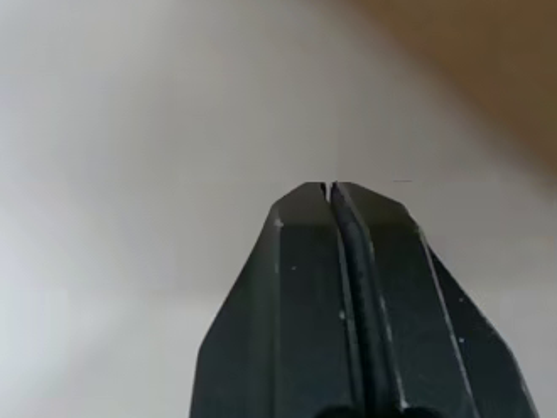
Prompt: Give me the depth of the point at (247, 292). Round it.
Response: About 3 in.

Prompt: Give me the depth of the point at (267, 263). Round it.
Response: About 3 in.

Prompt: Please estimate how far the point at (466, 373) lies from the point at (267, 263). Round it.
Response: About 1 in.

